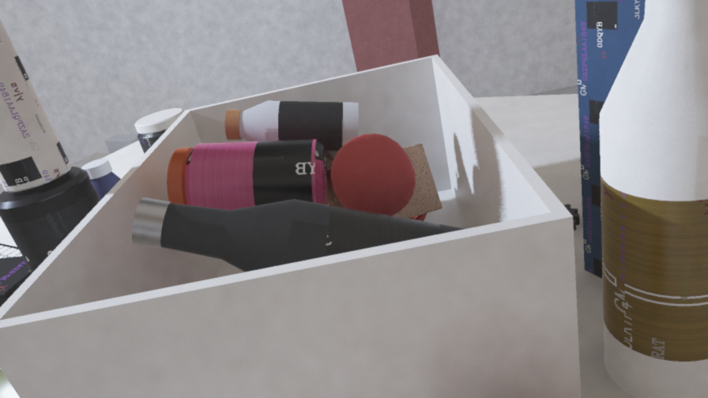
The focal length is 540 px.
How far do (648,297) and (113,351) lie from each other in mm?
299

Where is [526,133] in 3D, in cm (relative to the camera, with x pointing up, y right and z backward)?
(9.6, 25.4, -79.0)

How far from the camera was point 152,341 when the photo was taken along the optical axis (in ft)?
0.910

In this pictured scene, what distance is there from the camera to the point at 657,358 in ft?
1.079

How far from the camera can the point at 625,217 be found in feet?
0.995

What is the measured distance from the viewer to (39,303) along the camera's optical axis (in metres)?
0.312

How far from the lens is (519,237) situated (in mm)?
254

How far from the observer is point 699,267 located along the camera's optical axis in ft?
0.960

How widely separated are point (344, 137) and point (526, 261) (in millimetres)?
284

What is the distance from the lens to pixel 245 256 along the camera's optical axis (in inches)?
12.97

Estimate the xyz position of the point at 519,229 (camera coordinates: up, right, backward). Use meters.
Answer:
(-0.014, 0.078, -0.253)

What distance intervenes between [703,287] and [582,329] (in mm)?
132

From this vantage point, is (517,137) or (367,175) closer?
(367,175)

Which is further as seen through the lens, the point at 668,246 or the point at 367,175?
the point at 367,175

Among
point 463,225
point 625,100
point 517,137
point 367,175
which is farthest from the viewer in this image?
point 517,137

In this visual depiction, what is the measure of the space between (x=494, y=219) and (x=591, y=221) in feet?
0.319

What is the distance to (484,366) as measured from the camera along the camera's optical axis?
28.8cm
